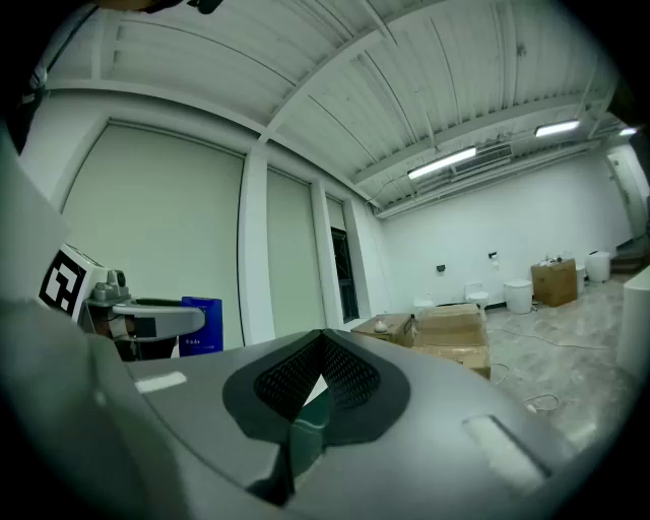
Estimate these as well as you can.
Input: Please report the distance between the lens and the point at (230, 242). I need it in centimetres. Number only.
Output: 120.3
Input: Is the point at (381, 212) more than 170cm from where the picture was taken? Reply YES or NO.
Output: YES
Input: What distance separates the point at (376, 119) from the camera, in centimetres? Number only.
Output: 143.0
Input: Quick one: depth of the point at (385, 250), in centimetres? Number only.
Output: 319.8
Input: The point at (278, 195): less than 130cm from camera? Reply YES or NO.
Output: NO
